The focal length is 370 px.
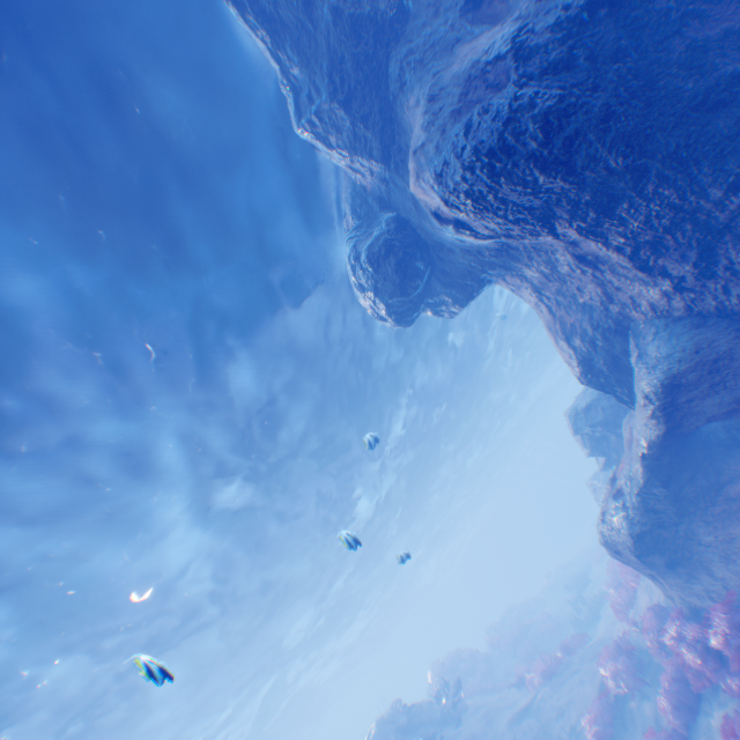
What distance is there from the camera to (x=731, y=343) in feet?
21.1

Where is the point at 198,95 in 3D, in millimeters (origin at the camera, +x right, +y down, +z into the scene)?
(-3540, -5662, 7629)

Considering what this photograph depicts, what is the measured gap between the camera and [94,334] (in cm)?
842

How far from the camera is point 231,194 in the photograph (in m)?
9.05

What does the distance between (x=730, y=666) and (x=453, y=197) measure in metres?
10.3

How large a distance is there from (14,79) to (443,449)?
96.8 feet

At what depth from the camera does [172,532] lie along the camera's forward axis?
13.2 metres

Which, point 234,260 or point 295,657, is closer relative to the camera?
point 234,260

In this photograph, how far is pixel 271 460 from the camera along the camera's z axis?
1523 centimetres

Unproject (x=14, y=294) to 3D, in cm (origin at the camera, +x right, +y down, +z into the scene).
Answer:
(-685, -146, 712)

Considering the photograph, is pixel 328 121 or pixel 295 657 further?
pixel 295 657

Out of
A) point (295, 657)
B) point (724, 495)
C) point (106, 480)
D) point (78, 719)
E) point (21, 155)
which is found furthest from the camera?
point (295, 657)

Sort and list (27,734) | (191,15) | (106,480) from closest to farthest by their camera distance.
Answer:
1. (191,15)
2. (106,480)
3. (27,734)

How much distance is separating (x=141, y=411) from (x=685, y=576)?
14242mm

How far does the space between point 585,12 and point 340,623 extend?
135ft

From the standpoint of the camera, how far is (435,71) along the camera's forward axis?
21.6ft

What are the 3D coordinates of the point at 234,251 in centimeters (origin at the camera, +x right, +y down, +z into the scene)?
(-359, -314, 979)

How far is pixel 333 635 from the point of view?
113ft

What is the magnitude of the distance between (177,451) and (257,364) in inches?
144

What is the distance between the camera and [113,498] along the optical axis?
35.7 feet

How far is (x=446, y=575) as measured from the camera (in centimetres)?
6881

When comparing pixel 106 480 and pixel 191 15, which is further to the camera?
pixel 106 480

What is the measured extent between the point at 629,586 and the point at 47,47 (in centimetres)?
2096
